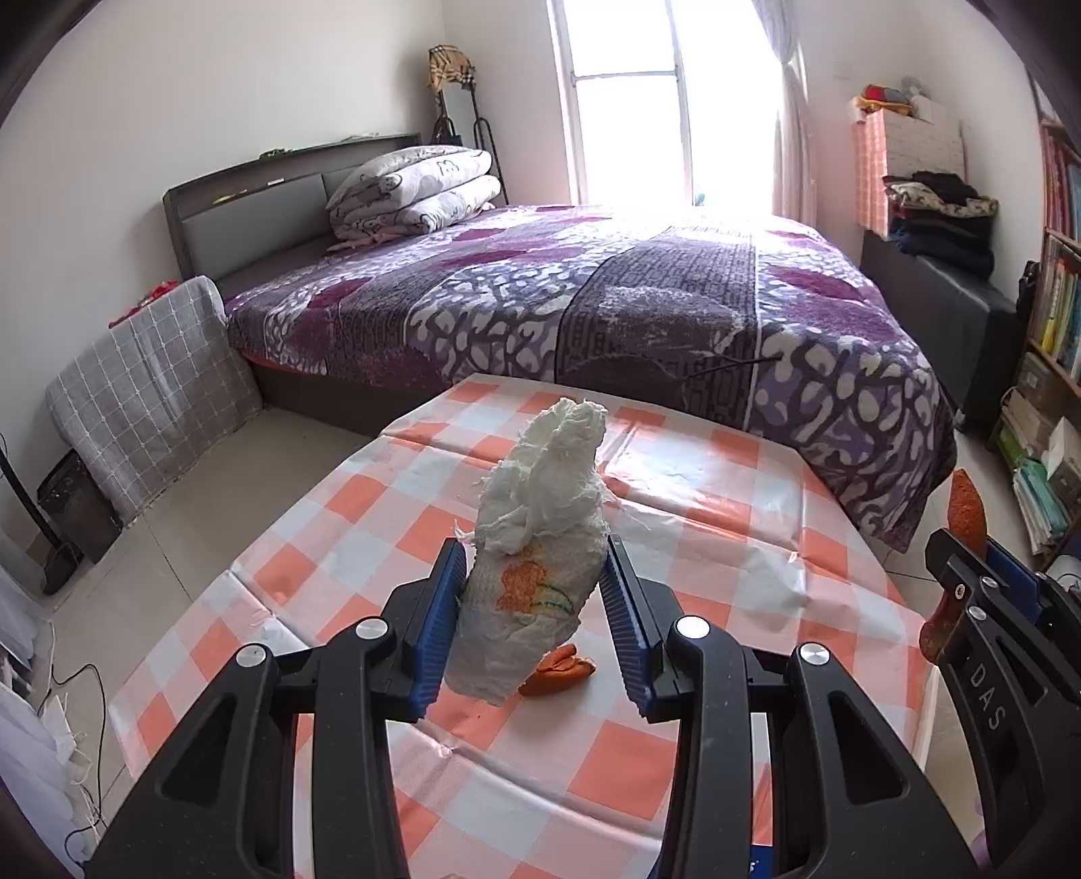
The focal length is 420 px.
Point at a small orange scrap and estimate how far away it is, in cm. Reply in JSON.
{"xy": [561, 673], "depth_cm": 23.5}
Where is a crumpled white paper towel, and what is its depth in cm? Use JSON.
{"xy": [540, 534], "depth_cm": 10.3}
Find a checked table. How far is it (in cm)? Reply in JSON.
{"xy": [681, 486], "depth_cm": 36.6}
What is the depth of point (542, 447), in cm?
11.0
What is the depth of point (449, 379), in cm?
66.7
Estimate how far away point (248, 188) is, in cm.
119.4
